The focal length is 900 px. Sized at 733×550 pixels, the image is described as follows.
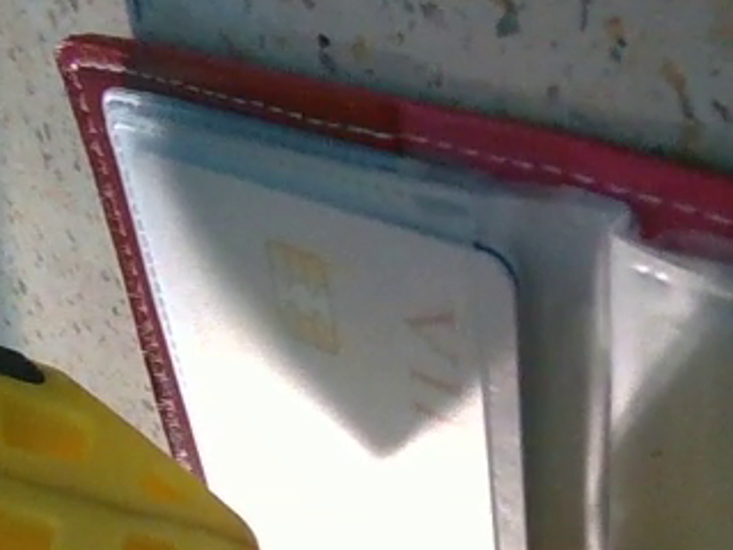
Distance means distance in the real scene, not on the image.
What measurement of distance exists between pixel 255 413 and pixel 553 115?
0.207 feet

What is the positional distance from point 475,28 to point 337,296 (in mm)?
32

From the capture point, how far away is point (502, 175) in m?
0.073

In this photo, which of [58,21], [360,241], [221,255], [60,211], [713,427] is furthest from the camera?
[60,211]

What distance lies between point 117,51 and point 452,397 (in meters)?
0.065

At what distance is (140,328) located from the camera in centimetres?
13.6

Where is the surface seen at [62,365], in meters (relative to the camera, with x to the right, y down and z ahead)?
(-0.065, 0.020, 0.204)

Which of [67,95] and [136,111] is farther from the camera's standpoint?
[67,95]

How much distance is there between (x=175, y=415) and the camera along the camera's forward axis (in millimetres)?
140

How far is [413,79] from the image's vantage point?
8.2 cm

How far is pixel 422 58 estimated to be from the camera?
0.262ft

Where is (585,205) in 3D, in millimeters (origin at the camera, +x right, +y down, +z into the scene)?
(16, -5, 66)

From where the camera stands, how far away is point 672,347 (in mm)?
63

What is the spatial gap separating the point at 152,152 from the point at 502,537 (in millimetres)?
61

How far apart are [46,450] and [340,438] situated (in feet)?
0.114

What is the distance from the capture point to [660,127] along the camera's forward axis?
6.3cm

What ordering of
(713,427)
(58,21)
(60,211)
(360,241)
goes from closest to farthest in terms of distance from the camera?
(713,427), (360,241), (58,21), (60,211)

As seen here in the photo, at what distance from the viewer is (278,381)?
0.358 feet

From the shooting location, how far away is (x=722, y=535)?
0.066 meters

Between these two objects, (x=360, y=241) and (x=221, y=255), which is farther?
(x=221, y=255)

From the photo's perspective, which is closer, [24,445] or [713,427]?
[713,427]

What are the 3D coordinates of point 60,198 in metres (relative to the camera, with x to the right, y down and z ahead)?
(-0.051, -0.013, 0.161)

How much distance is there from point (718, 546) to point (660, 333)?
0.060ft
